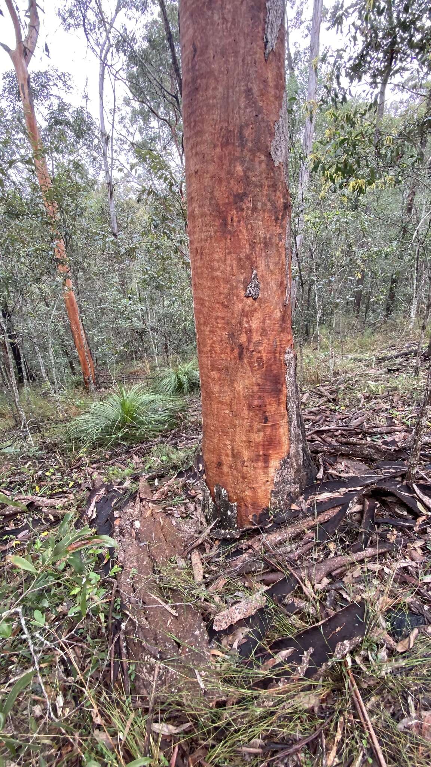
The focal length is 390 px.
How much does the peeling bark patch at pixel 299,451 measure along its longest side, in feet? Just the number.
2.0
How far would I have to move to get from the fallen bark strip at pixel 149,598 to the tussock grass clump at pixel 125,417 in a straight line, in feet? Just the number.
5.8
